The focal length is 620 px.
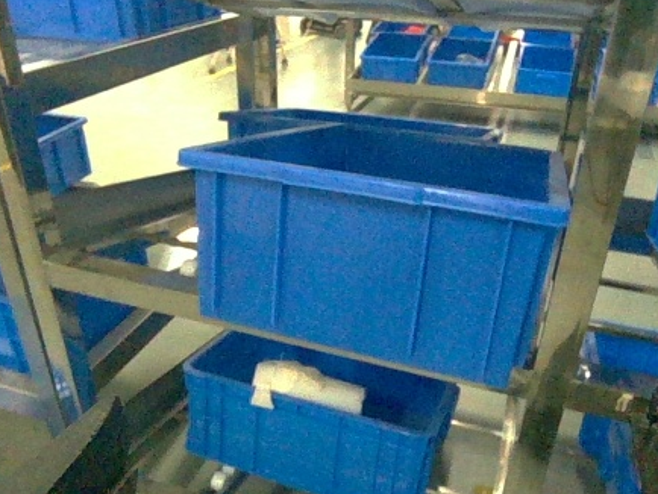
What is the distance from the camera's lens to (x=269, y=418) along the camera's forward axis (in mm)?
958

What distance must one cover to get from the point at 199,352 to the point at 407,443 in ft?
1.294

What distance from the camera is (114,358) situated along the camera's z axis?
1.111 metres

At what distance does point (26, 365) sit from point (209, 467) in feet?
1.208

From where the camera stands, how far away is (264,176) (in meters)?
0.554

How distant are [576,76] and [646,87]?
29.45 inches

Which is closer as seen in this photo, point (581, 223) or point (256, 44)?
point (581, 223)

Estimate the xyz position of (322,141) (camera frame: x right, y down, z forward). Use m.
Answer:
(-0.010, -0.155, 0.920)

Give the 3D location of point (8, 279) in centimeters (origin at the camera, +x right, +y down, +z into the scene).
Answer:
(-45.4, 4.7, 87.0)

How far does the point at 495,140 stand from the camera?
1073 millimetres

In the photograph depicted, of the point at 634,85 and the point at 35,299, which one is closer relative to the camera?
the point at 634,85

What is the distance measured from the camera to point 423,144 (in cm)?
98.3

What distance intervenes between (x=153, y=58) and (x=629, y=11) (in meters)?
0.831

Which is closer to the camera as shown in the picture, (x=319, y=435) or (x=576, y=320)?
(x=576, y=320)

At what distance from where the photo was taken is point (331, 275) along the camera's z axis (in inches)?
22.51

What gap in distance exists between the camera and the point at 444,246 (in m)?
0.524

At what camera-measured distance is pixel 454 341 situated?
0.548 m

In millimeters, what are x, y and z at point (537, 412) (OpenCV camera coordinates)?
(216, 173, 627)

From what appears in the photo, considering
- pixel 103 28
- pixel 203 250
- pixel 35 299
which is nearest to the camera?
pixel 203 250

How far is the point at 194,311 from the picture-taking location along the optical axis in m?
0.713

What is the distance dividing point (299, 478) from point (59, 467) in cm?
96.4

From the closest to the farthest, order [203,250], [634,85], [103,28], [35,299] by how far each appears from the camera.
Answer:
[634,85], [203,250], [35,299], [103,28]
